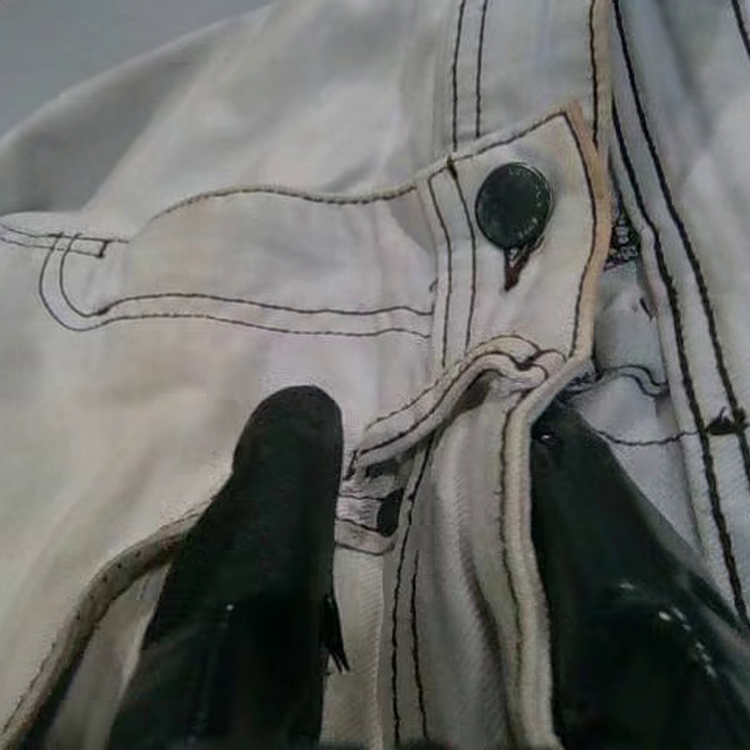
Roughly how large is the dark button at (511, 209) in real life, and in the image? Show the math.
Actual size ≈ 1.4 cm
Opposite edges: (494, 245), (532, 168)
Size in the image = √((532 − 494)² + (245 − 168)²) = 86 px
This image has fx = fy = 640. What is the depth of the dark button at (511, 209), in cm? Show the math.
Depth = focal length × actual size ÷ size in the image = 640 × 1.4 ÷ 86 = 10.4 cm
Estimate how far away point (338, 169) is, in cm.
13.9
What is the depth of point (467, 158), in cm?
11.3
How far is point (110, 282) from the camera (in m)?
0.15
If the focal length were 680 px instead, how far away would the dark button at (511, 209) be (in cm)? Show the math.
Depth = focal length × actual size ÷ size in the image = 680 × 1.4 ÷ 86 = 11.1 cm
